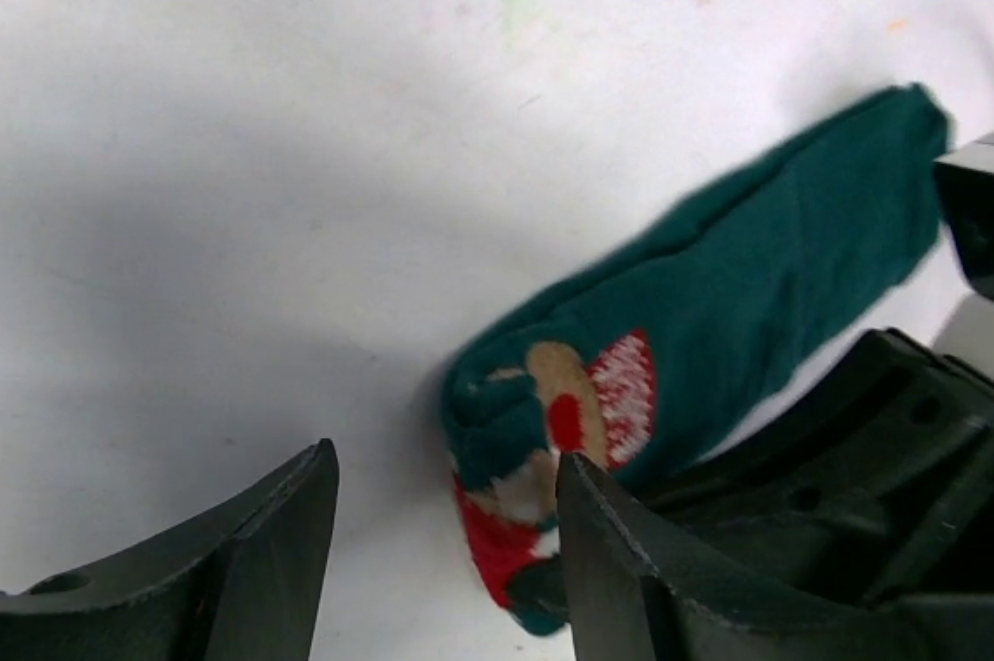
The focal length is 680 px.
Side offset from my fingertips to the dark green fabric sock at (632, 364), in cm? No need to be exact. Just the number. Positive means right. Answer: 5
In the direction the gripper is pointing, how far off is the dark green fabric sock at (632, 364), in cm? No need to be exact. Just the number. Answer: 5
